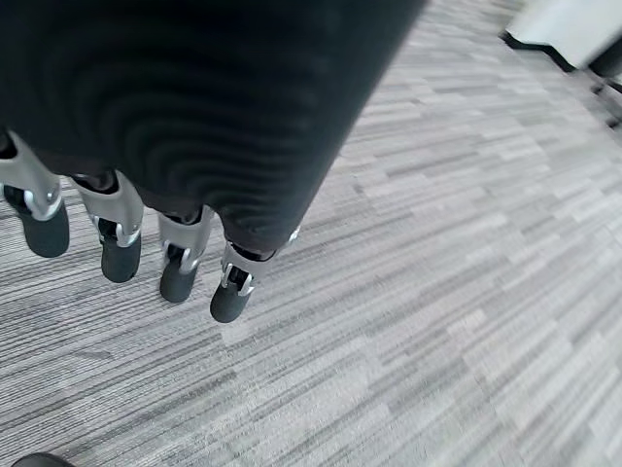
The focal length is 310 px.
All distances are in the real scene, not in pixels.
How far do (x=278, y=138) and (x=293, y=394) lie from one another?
590mm

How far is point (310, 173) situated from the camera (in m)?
0.070

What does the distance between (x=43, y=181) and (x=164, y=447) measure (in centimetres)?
52.9

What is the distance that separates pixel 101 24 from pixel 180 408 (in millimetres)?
578

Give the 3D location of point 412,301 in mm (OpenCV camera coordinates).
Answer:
(274, 124, 726)

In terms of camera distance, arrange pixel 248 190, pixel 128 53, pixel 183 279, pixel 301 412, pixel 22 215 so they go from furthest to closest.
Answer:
pixel 301 412, pixel 183 279, pixel 22 215, pixel 248 190, pixel 128 53

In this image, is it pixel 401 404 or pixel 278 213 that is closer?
pixel 278 213

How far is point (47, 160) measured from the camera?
2.56 inches

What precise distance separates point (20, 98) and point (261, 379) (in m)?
0.573

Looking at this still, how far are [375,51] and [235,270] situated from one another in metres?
0.101

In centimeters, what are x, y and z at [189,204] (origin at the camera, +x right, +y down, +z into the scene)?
(-2.6, -1.0, 7.3)

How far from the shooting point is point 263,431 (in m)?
0.536

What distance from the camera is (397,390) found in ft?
2.077

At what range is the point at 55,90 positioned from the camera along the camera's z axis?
4.8cm

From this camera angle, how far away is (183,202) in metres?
0.072

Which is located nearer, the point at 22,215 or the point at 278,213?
the point at 278,213

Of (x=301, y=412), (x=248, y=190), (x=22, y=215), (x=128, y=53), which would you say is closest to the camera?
(x=128, y=53)

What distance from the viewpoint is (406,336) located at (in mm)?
685

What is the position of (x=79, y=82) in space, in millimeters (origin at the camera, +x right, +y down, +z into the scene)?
(-32, -25, 45)

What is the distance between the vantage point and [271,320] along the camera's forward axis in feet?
1.969

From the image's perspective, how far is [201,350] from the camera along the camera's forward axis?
0.544 m

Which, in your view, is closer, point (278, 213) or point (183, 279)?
point (278, 213)

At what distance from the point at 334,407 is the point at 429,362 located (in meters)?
0.245
